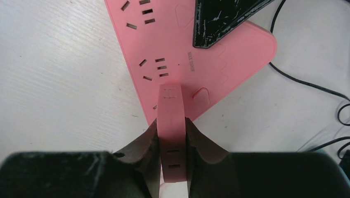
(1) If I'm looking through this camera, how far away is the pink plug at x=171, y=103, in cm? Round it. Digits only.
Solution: 12
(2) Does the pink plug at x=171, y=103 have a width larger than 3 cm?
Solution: No.
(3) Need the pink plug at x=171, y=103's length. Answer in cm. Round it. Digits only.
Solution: 7
